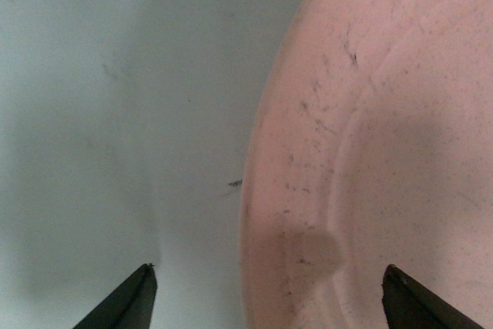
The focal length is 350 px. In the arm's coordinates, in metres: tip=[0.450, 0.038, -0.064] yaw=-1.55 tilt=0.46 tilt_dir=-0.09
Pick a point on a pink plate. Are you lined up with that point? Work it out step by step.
Pink plate: at (378, 167)
Going straight down, the gripper lands at: (260, 267)
Error right in the image ≈ 0.037 m
Error up in the image ≈ 0.030 m
Image right, in the arm's axes = (cos(yaw), sin(yaw)) = (cos(-1.55), sin(-1.55)) = (0.021, -1.000)
Image up, in the arm's axes = (-sin(yaw), cos(yaw)) = (1.000, 0.021)
Move = error right × image right + error up × image up = 0.037 × (0.021, -1.000) + 0.030 × (1.000, 0.021) = (0.031, -0.036) m
Target = tip + move = (0.450, 0.038) + (0.031, -0.036) = (0.481, 0.002) m
Length of the move = √(0.031² + (-0.036)²) = 0.048 m
Lined up (within 0.02 m)? 0.048 ≥ 0.02, so no
